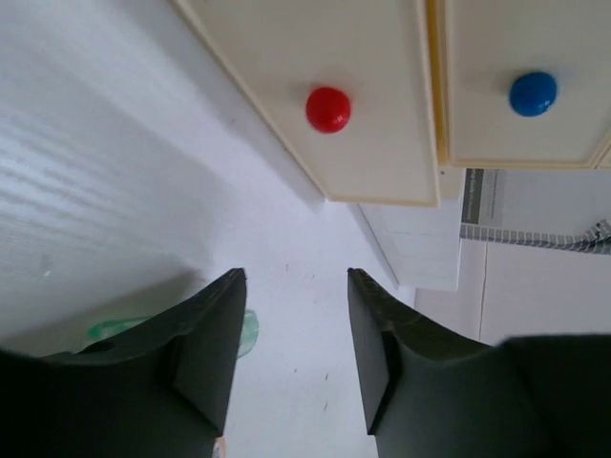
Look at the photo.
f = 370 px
depth of the spot at (471, 391)
Reply in plain English.
Answer: Judging by eye, the spot at (471, 391) is 4.3 cm from the camera.
I wonder if the spot at (59, 238) is further away from the camera than the spot at (249, 81). Reply YES or NO.
Answer: NO
How far back from the lens is the spot at (227, 293)? Reply in plain English.
Answer: The spot at (227, 293) sits 11.8 cm from the camera.
depth check: the spot at (369, 307) vs the spot at (413, 414), which is farther
Reply in plain English.
Answer: Looking at the spot at (369, 307) and the spot at (413, 414), the one further back is the spot at (369, 307).
